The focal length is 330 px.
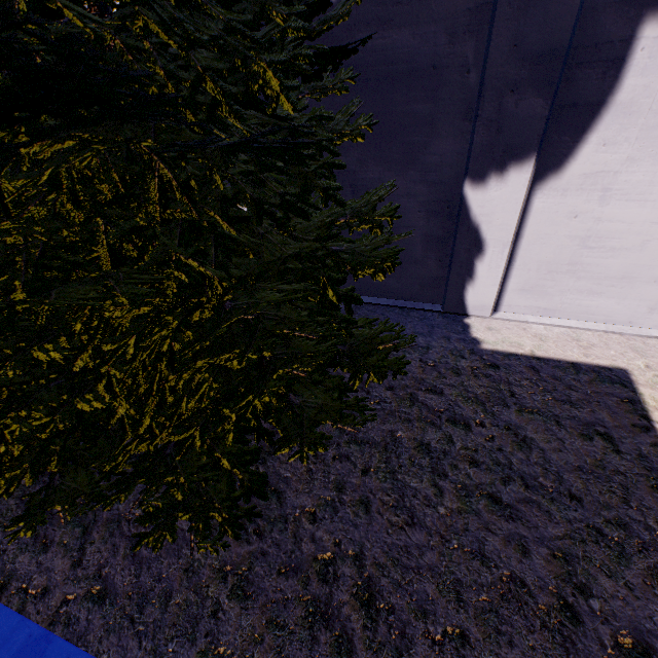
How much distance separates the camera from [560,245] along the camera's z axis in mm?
5688

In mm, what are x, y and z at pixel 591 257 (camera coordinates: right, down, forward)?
(4516, -1228, 5656)

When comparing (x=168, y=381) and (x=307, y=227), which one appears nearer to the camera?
(x=168, y=381)

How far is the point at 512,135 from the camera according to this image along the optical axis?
480cm

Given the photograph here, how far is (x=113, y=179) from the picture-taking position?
9.75 ft

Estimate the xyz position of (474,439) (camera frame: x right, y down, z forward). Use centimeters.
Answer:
(207, 157, 469)

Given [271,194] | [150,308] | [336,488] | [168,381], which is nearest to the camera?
[150,308]

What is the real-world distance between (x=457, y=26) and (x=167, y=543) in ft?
25.0

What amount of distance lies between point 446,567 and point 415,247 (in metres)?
5.15

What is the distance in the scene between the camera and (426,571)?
139 inches

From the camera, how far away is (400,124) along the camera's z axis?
5332mm

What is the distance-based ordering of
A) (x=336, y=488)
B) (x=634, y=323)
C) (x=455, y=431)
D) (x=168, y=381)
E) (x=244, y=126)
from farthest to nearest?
(x=634, y=323), (x=455, y=431), (x=336, y=488), (x=168, y=381), (x=244, y=126)

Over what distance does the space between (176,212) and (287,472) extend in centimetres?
349

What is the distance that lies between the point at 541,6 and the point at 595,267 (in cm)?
393

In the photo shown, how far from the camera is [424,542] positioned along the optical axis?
3.75 m

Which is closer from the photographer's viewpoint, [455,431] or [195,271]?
[195,271]

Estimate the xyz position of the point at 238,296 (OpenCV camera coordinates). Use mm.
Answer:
(-783, -279, 2830)

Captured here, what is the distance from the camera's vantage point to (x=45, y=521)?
3.82 metres

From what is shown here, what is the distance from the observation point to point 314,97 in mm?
3975

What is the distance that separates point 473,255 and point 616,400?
316cm

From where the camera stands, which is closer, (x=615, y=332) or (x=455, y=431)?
(x=455, y=431)

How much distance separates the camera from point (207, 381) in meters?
3.22

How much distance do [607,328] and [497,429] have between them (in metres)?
3.45
